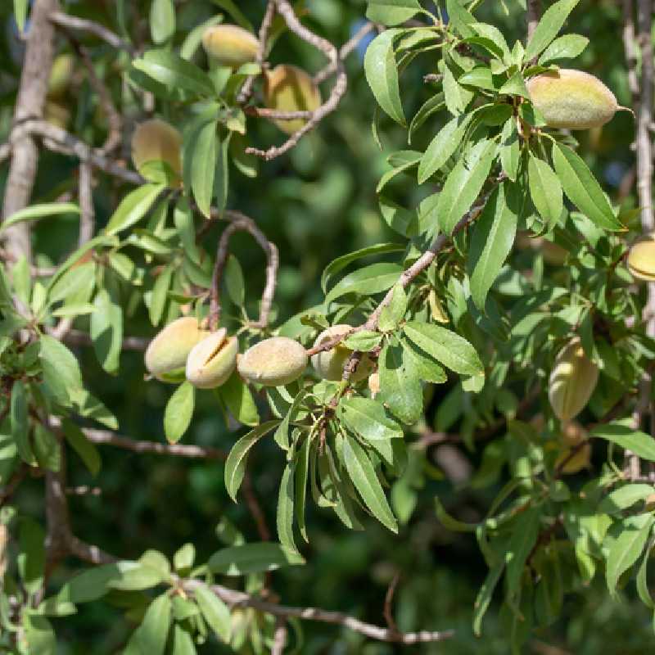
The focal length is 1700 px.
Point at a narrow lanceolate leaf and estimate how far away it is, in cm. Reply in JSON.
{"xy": [493, 240], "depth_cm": 68.9}
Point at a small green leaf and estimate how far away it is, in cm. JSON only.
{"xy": [178, 412], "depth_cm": 82.3}
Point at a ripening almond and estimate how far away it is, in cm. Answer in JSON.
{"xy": [572, 99], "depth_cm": 68.7}
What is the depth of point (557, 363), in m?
0.82
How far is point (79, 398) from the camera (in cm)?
84.3
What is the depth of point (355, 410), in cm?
68.0
